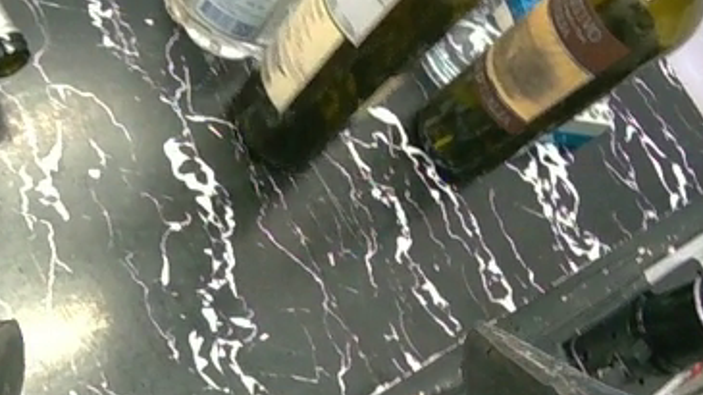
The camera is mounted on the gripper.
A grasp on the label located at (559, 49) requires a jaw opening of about 56 mm.
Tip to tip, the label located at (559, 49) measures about 93 mm.
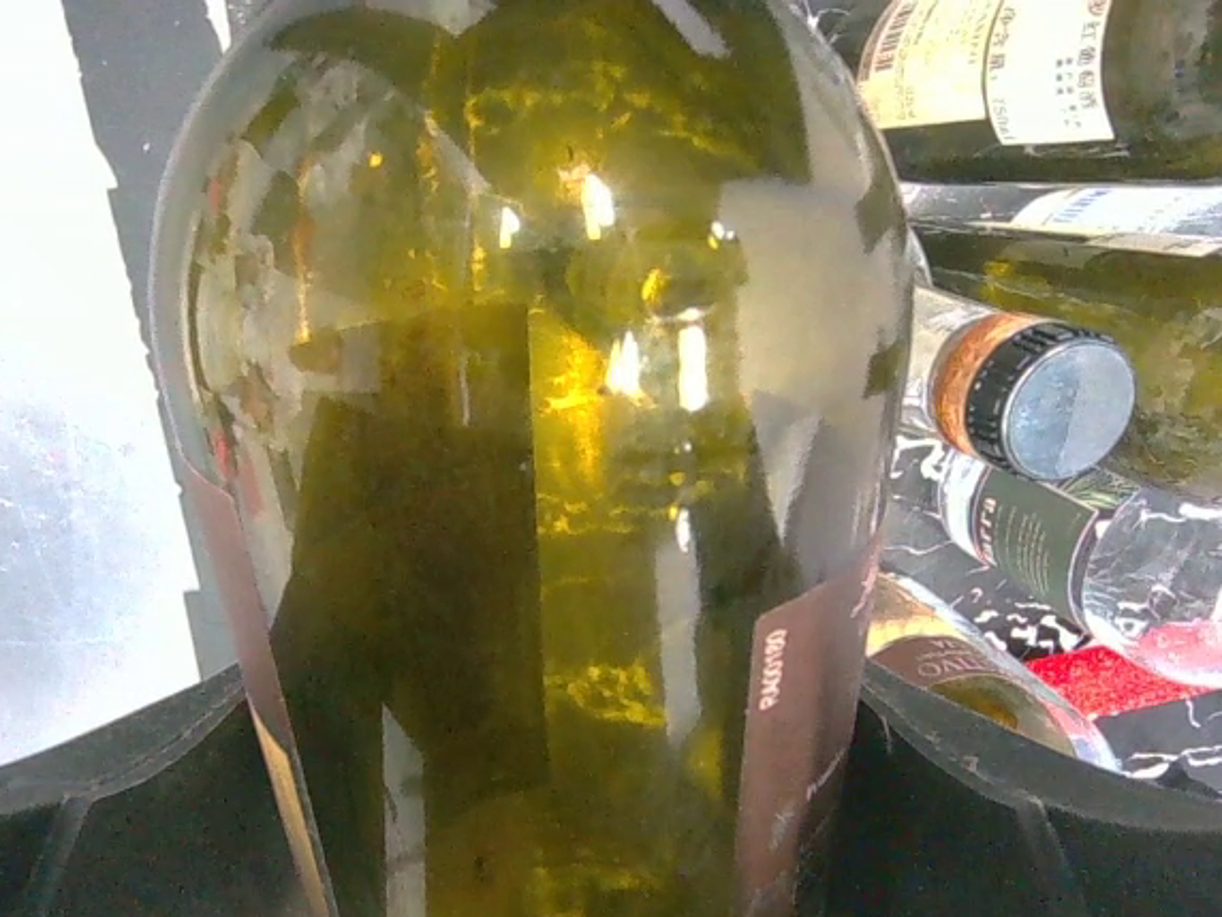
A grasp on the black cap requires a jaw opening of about 29 mm.
